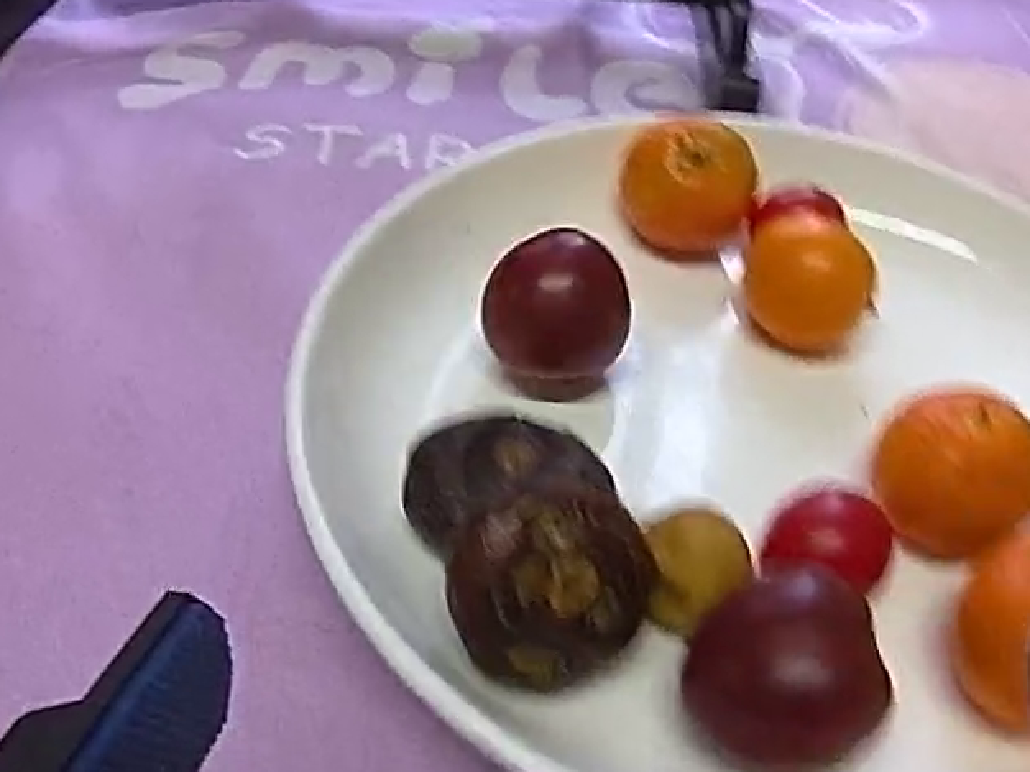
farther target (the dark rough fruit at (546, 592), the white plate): the white plate
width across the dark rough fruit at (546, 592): 40 mm
